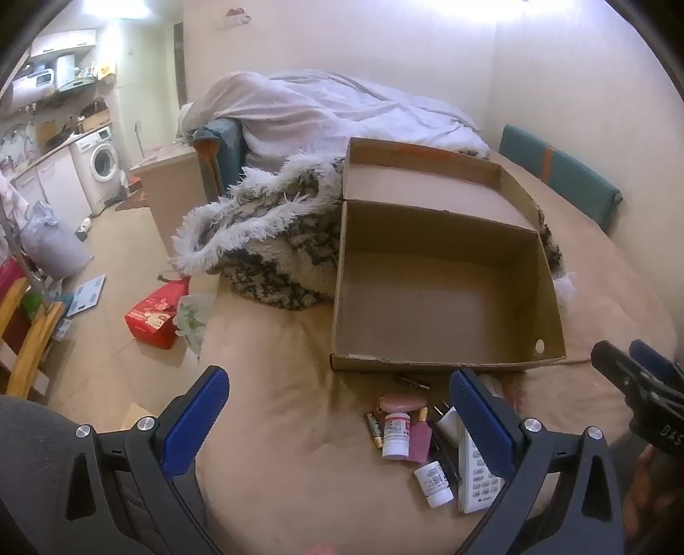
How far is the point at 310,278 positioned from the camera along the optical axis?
1.172 ft

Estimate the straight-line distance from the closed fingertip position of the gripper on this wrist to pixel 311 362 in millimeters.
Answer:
193

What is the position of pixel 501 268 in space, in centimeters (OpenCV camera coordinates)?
(27.2, -3.6, 38.5)

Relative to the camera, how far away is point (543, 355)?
26.5 cm

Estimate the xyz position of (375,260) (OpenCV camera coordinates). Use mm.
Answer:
(51, -44, 385)

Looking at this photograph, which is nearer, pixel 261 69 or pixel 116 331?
pixel 116 331

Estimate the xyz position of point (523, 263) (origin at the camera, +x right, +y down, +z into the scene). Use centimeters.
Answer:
(28.1, -4.2, 33.4)

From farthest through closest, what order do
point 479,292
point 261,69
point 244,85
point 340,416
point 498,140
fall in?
1. point 498,140
2. point 261,69
3. point 244,85
4. point 479,292
5. point 340,416

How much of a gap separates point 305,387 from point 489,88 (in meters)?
2.165

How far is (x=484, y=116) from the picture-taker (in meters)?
1.423

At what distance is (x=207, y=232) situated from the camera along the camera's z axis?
1.321ft

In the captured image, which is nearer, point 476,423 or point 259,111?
point 476,423

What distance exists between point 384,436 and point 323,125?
607mm

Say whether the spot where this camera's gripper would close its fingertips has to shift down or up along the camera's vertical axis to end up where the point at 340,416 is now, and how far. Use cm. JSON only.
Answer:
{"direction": "down", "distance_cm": 10.3}

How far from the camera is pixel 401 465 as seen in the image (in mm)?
226

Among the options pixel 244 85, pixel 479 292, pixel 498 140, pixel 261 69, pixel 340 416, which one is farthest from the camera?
pixel 498 140

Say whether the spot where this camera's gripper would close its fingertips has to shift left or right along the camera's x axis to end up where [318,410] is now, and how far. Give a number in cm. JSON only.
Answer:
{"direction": "left", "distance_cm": 2.4}

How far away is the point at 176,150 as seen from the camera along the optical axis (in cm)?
68.1

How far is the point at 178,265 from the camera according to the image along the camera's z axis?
1.218ft

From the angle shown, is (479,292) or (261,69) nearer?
(479,292)

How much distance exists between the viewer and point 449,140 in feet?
3.243

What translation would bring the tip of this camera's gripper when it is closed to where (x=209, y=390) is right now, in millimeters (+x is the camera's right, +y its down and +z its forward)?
(-50, 4, -44)

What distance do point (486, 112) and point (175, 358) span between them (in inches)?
93.35

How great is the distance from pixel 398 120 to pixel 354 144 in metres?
0.808

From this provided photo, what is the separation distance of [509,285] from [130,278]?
62.27 inches

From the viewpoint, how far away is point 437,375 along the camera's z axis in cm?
30.3

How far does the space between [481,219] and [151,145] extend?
331.0 centimetres
